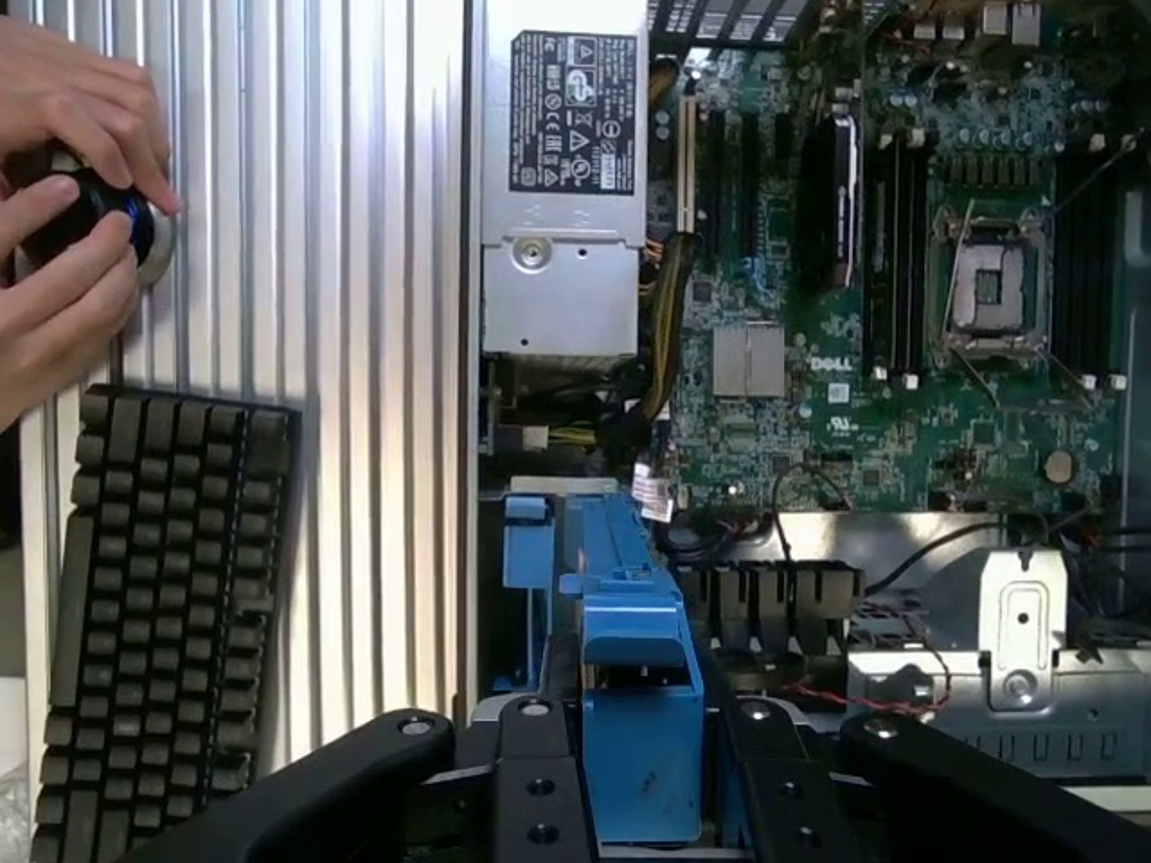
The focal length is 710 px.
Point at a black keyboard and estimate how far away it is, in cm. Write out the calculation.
Pixel: (162, 610)
Edge pixels: (58, 621), (267, 645)
Apparent size = √((267 − 58)² + (645 − 621)²) = 210 px
Actual size ≈ 12.1 cm
Distance from the camera = focal length × actual size ÷ apparent size = 710 × 12.1 ÷ 210 = 40.9 cm
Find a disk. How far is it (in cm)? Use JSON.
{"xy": [639, 720], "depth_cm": 11.4}
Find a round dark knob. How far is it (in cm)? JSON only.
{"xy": [71, 223], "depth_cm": 39.1}
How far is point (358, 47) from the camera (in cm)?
44.3
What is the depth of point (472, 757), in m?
0.107
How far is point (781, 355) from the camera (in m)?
0.430
